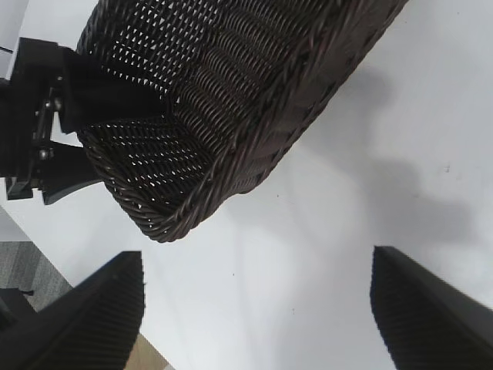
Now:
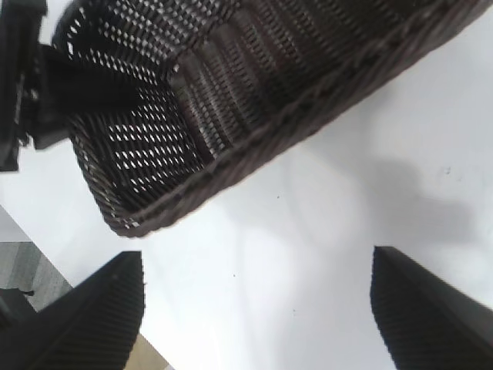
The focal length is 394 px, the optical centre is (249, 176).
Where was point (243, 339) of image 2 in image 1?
[243, 339]
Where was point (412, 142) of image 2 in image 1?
[411, 142]
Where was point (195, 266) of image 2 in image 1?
[194, 266]
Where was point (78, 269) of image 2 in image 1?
[79, 269]
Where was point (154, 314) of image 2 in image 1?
[154, 314]
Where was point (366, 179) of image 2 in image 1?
[365, 179]
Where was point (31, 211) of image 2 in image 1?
[32, 212]
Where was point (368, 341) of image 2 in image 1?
[368, 341]
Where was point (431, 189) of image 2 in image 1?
[431, 188]
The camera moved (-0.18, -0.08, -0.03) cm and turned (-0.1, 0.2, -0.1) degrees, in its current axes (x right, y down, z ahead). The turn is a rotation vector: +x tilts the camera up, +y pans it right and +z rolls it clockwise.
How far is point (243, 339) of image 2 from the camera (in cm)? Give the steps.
In image 1: (243, 339)
Lens distortion: small
With the camera's turn undone = (243, 339) rotated by (0.1, -0.2, 0.1) degrees = (241, 338)
Disparity in x = 241 - 243 = -2 px, too small to triangulate
Depth ≈ 30.0 cm
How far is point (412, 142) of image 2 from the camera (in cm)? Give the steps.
In image 1: (411, 142)
Lens distortion: small
With the camera's turn undone = (411, 142) rotated by (0.1, -0.2, 0.1) degrees = (409, 142)
Disparity in x = 409 - 412 = -3 px, too small to triangulate
Depth ≈ 26.6 cm
